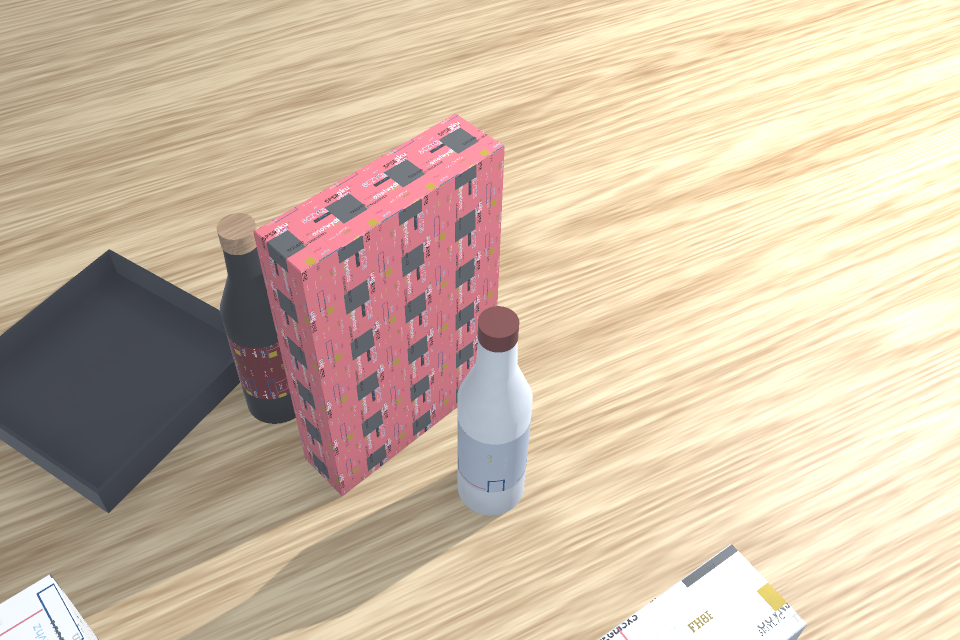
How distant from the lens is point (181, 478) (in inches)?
34.37

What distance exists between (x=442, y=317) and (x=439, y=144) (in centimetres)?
15.4

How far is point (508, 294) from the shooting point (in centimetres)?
102.3

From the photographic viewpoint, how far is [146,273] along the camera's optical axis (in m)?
0.989

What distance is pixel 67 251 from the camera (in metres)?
1.054

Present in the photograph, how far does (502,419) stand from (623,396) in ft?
0.756

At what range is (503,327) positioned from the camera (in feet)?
2.275

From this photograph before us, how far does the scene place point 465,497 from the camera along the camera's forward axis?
851 mm

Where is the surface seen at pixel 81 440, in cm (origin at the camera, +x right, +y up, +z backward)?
(-37.0, -11.2, -89.4)

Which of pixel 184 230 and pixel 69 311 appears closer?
pixel 69 311

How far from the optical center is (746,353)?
0.977 metres

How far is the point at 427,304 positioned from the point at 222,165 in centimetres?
48.7

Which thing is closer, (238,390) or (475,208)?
(475,208)

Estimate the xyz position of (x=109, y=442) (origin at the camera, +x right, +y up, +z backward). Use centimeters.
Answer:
(-34.3, -11.3, -89.3)

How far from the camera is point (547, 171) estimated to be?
3.777 ft

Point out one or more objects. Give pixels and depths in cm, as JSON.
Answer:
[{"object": "bottle", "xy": [494, 418], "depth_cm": 74.4}, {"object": "tray", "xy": [111, 377], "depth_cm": 94.1}]

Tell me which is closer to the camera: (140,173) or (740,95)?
(140,173)

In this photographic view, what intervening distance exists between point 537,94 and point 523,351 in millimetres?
425
